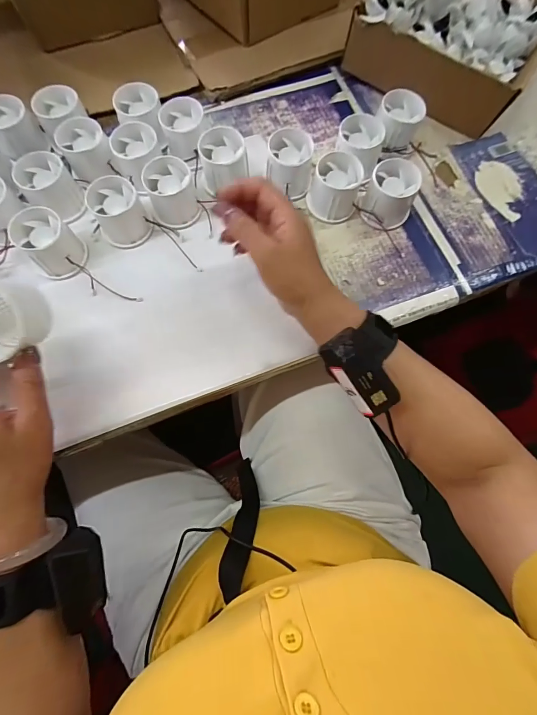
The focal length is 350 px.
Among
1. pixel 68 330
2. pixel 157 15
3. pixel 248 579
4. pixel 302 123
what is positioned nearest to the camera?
pixel 248 579

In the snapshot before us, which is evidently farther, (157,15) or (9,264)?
(157,15)

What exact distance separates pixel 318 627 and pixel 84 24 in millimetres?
737

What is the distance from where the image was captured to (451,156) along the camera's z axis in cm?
44.2

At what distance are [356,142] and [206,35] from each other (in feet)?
1.014

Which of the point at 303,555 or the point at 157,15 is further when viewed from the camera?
the point at 157,15

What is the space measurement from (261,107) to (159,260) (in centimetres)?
25.6

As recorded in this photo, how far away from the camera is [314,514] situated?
39.4 cm

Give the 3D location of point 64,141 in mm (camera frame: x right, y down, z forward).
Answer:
(-225, -238, 384)

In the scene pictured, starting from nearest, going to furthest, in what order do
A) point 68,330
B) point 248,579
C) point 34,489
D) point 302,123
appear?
point 34,489 → point 248,579 → point 68,330 → point 302,123

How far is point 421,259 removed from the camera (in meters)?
0.398

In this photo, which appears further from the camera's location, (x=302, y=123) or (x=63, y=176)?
(x=302, y=123)

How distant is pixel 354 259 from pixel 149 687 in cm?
40.0

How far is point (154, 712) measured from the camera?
7.65 inches

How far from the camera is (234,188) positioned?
0.294m

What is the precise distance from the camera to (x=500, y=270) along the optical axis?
396 millimetres

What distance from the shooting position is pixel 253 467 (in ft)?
1.538

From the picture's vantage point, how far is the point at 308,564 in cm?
33.4

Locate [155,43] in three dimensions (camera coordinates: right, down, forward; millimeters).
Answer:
(-162, -450, 500)

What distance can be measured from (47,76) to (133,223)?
0.989 ft

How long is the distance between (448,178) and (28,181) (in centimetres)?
48.6

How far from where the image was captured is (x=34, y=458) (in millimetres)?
256

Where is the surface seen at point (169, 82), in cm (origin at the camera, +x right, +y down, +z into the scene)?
(-13.1, -36.7, 46.5)
